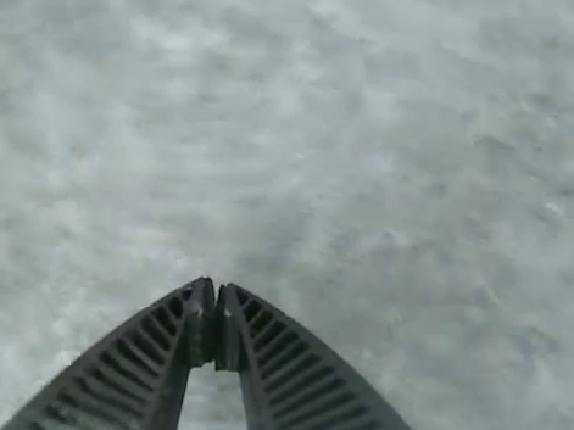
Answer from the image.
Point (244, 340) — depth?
11.2 centimetres
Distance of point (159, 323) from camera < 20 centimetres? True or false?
true
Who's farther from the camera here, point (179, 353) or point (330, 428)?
point (179, 353)
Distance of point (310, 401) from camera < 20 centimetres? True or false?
true
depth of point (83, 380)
9.4 centimetres
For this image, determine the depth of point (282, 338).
11.2 centimetres
